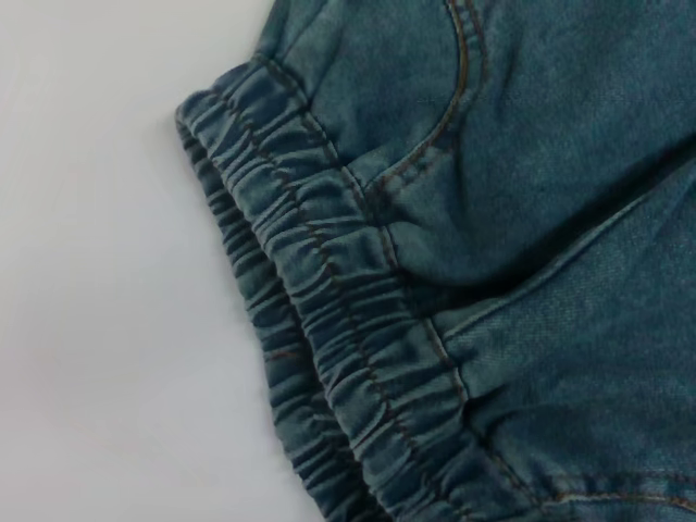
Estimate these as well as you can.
Pixel x=326, y=63 — depth? 237 millimetres
Please compute the straight-line distance between pixel x=166, y=401 and pixel x=586, y=455. 139 millimetres
distance camera pixel x=166, y=401 229 millimetres
what is distance of pixel x=586, y=455 to the camera 211 millimetres
Pixel x=440, y=467 to pixel x=594, y=262, how far? 80 millimetres
Does pixel x=440, y=467 fall at a range of less than 100 millimetres from the camera? no
